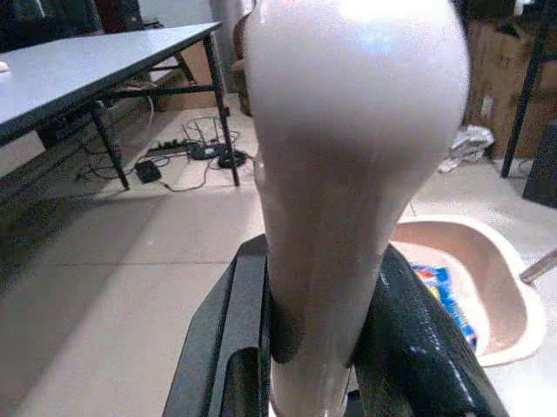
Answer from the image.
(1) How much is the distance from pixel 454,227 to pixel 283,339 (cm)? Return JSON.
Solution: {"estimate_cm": 55.2}
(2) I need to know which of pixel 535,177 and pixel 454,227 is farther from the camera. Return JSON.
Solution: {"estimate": "pixel 535,177"}
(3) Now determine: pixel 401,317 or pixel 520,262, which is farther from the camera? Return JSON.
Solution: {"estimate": "pixel 520,262"}
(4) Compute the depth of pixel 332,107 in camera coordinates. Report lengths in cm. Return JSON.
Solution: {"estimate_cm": 5.4}
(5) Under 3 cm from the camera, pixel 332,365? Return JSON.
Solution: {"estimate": false}
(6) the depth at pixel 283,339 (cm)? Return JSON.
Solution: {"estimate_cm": 6.9}
